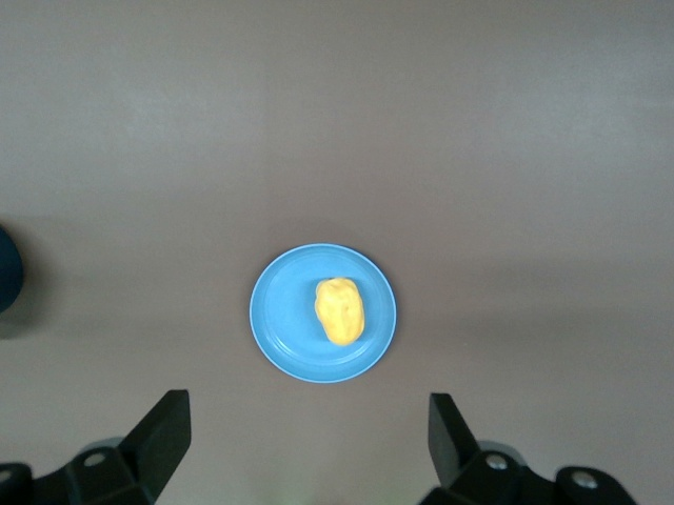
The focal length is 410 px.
the small lumpy yellow potato left/right of gripper:
right
hand lateral shift for the blue plate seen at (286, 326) (centimetres; count right as positive):
-5.9
the small lumpy yellow potato along-axis distance ahead of gripper (centimetres):
34.6
axial distance tip to the blue plate (centimetres):
39.9
